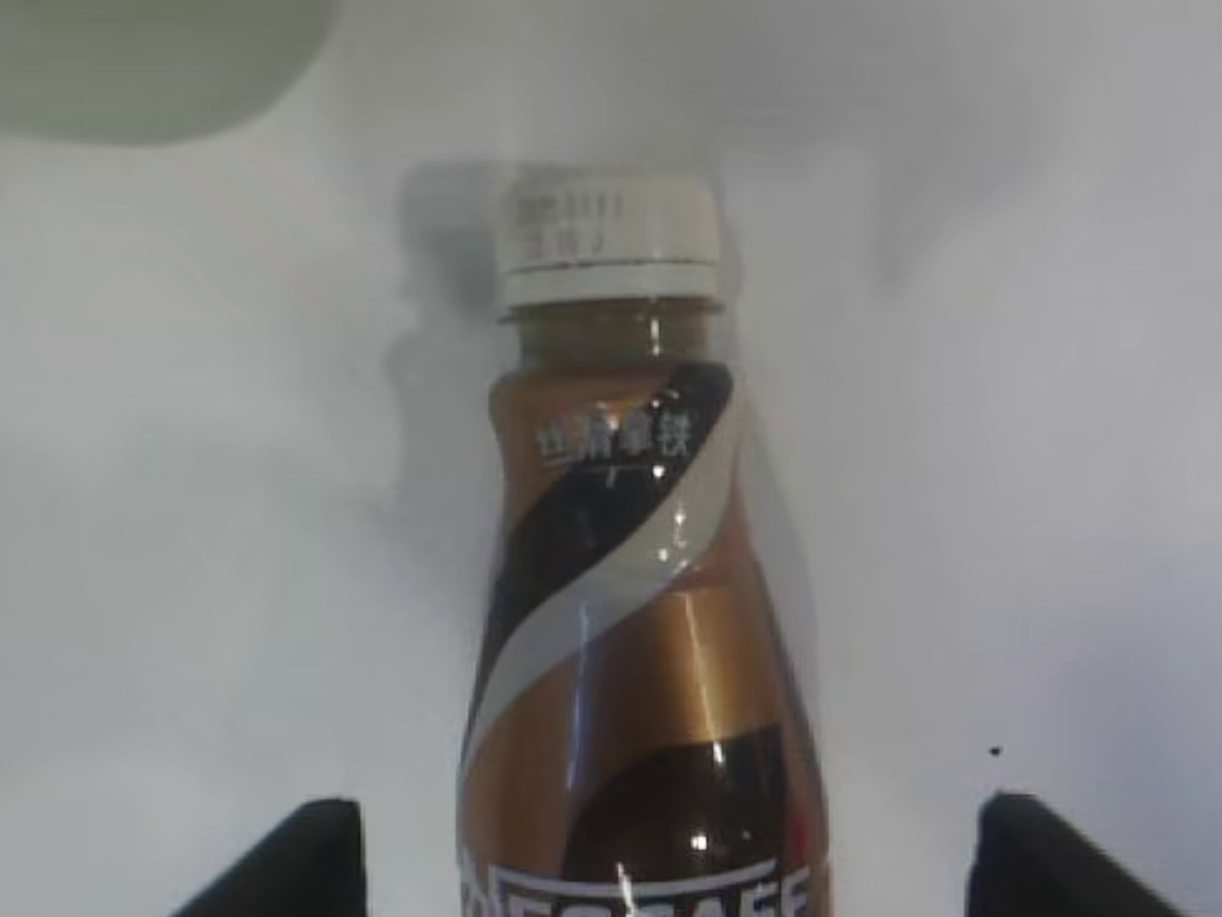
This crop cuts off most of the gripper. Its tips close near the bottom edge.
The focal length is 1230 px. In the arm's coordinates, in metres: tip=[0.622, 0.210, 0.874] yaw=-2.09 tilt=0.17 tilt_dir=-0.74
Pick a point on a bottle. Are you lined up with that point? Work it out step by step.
Bottle: pixel (642, 833)
Going straight down, the gripper lands at: (653, 720)
Offset right in the picture: about -0.002 m
Offset up in the picture: about -0.015 m
Picture right, in the arm's axes = (cos(yaw), sin(yaw)) = (cos(-2.09), sin(-2.09)) = (-0.496, -0.868)
Picture up, in the arm's axes = (-sin(yaw), cos(yaw)) = (0.868, -0.496)
Move = offset right * picture right + offset up * picture up = -0.002 * (-0.496, -0.868) + (-0.015) * (0.868, -0.496) = (-0.012, 0.009) m
Goal = tip + move = (0.622, 0.210) + (-0.012, 0.009) = (0.610, 0.219) m
Length of the move = sqrt((-0.012)^2 + 0.009^2) = 0.015 m
Lined up (within 0.02 m)? 0.015 < 0.02, so yes
